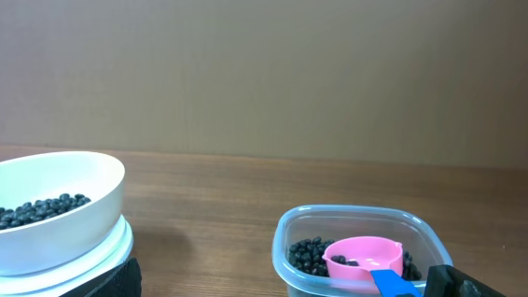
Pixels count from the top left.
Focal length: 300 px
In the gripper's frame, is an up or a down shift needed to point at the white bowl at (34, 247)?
Down.

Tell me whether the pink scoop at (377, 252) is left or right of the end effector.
Right.

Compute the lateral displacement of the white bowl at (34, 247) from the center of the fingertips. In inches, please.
8.5 in to the left.

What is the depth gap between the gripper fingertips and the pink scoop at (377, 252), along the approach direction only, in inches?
Approx. 7.2 in.

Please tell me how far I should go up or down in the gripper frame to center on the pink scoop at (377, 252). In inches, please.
5.6 in down.

